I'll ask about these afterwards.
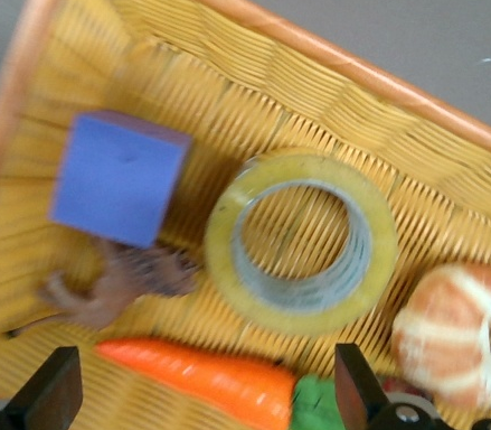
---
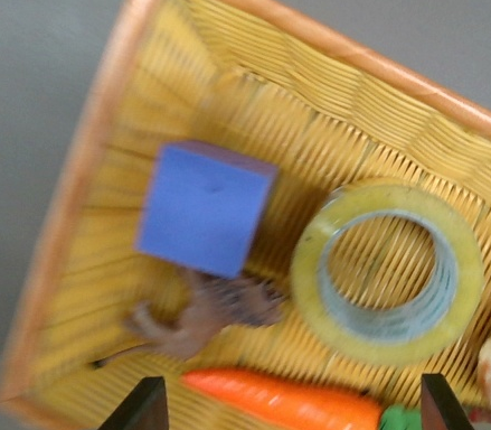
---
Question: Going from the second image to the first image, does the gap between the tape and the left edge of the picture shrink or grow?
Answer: shrink

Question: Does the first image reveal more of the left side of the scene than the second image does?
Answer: no

